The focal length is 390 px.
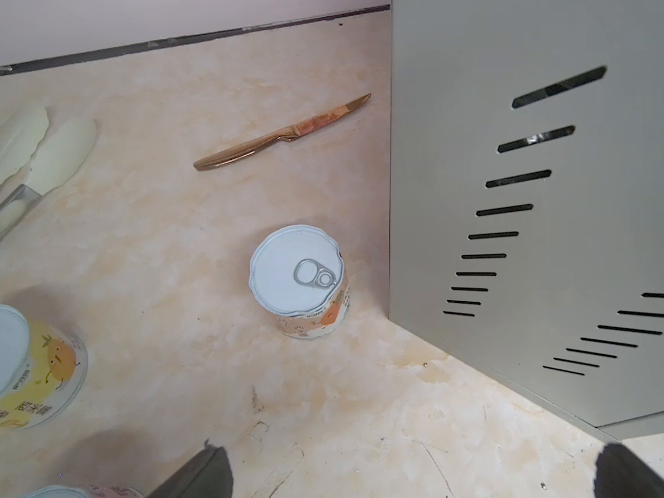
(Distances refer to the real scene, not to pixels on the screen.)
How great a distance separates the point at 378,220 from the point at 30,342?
0.933ft

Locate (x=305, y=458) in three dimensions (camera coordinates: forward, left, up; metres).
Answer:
(0.311, 0.017, -0.152)

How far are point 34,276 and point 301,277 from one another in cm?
26.7

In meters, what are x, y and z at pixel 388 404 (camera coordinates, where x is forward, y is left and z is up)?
(0.319, -0.050, -0.120)

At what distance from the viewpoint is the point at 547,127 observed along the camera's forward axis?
11.2 centimetres

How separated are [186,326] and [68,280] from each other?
12.4 cm

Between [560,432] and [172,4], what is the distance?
25.67 inches

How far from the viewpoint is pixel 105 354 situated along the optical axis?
0.376 meters

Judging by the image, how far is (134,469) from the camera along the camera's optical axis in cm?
32.9

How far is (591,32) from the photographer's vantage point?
8.6 centimetres

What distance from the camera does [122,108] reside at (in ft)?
1.697

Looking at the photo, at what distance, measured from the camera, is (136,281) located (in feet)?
1.328

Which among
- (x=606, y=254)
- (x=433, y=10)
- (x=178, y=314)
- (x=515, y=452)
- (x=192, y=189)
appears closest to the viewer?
(x=433, y=10)

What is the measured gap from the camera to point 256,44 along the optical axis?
55.2 cm

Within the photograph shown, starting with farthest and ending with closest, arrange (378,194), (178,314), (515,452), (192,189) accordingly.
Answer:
(192,189), (378,194), (178,314), (515,452)

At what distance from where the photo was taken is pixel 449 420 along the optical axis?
0.305m

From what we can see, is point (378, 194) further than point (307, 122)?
No

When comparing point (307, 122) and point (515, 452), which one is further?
point (307, 122)

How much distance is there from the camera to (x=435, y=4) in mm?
108

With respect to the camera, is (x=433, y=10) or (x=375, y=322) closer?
(x=433, y=10)

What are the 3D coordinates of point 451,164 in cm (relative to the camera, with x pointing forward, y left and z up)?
(15.2, -5.0, 3.2)

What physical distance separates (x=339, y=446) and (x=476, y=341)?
0.134 meters
